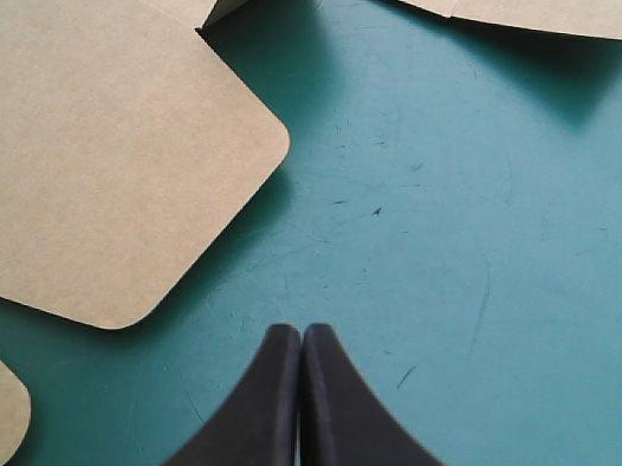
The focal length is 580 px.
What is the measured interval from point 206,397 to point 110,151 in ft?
0.450

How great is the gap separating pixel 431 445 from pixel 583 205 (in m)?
0.135

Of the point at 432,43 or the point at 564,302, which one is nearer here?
the point at 564,302

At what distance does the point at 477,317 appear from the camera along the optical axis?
25.3cm

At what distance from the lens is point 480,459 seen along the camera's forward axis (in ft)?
0.741

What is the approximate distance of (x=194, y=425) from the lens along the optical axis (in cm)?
23.2

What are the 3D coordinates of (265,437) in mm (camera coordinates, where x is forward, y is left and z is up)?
(79, 6, -27)

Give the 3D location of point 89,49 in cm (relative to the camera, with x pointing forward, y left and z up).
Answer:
(32.6, 12.6, 10.4)

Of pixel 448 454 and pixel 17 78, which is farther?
pixel 17 78

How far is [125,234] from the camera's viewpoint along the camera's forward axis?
272mm

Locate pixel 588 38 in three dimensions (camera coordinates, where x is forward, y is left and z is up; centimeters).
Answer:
(30.0, -14.0, 9.9)

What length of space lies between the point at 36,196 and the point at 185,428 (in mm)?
136

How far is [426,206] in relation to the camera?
11.03 inches

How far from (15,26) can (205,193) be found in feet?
0.530

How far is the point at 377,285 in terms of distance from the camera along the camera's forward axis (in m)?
0.260

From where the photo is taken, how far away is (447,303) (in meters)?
0.256

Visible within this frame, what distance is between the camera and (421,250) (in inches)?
10.59

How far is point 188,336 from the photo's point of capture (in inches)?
9.83

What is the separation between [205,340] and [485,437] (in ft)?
0.386

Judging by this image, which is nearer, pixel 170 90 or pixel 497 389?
pixel 497 389

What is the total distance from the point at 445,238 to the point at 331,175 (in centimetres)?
6.3
